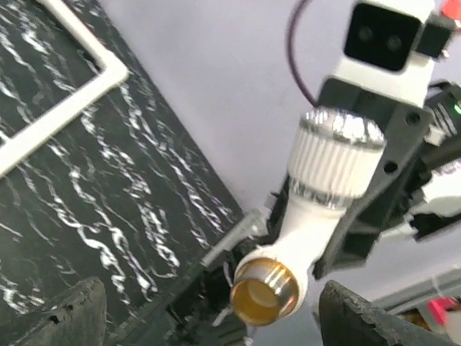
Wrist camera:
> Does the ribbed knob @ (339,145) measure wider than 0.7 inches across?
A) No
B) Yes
B)
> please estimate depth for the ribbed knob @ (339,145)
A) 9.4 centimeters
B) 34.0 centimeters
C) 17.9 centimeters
C)
